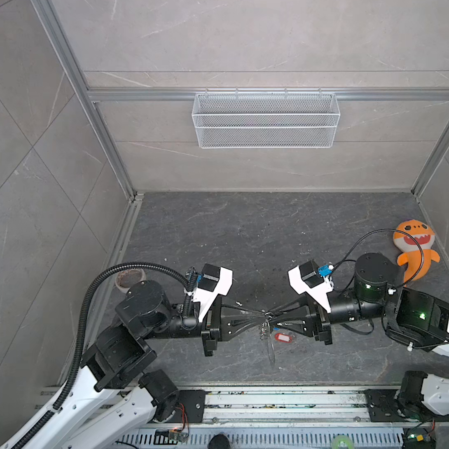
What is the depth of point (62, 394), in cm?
43.6
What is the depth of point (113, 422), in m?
0.57
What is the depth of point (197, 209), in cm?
117.5
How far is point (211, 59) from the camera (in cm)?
86.0
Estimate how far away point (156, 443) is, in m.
0.73
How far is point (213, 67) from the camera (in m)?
0.89
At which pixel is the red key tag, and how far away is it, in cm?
(281, 337), 85.8 cm
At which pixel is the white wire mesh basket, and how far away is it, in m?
(218, 124), 0.952 m
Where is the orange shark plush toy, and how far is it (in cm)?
(415, 238), 98.2 cm
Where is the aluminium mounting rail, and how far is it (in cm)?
(246, 406), 76.3 cm
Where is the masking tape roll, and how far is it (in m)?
(126, 278), 0.982 m
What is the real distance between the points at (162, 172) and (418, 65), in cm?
95.0
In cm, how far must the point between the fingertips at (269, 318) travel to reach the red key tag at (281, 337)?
36.5
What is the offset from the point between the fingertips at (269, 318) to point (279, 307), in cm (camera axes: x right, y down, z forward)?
1.7, -2.0, -0.3
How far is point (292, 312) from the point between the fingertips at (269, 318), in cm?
5.0
